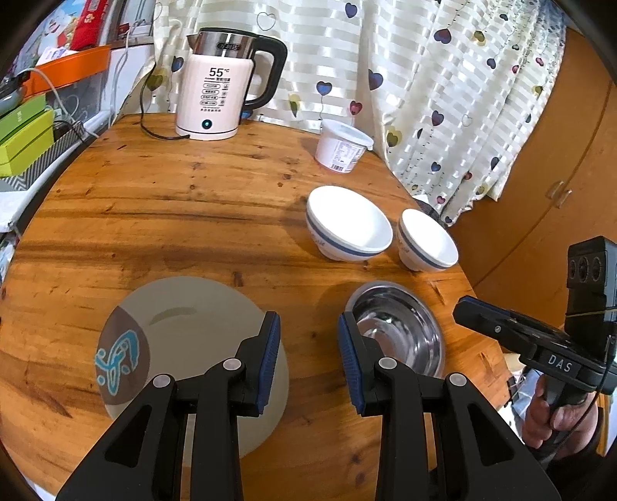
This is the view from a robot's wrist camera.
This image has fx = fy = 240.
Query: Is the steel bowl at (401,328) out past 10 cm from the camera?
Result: Yes.
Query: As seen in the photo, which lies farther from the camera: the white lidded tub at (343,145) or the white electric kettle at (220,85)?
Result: white lidded tub
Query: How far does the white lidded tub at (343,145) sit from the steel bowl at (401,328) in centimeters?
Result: 35.2
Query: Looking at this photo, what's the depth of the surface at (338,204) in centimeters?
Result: 30.7
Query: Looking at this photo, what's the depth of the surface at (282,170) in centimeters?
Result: 41.3
